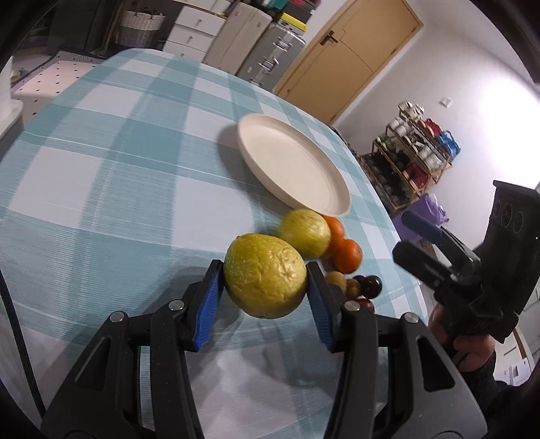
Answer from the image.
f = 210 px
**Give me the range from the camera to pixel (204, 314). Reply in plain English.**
From where the picture was taken, pixel (204, 314) is about 8.0 cm away.

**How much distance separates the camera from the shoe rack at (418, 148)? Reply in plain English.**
The depth at the shoe rack at (418, 148) is 126.1 cm.

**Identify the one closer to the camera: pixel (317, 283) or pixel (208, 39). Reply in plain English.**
The nearer to the camera, of pixel (317, 283) and pixel (208, 39), is pixel (317, 283).

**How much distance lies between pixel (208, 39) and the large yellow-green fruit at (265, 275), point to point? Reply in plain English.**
A straight line from pixel (208, 39) to the large yellow-green fruit at (265, 275) would be 165.6 cm long.

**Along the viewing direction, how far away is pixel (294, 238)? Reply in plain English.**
The estimated depth of pixel (294, 238) from the camera is 17.2 cm.

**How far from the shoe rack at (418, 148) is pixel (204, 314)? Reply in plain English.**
From pixel (204, 314) to the shoe rack at (418, 148) it is 180.6 cm.

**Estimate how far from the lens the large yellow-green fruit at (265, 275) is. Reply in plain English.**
The camera sees the large yellow-green fruit at (265, 275) at a depth of 10.2 cm.

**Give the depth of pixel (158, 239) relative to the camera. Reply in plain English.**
In camera coordinates, pixel (158, 239) has a depth of 13.5 cm.

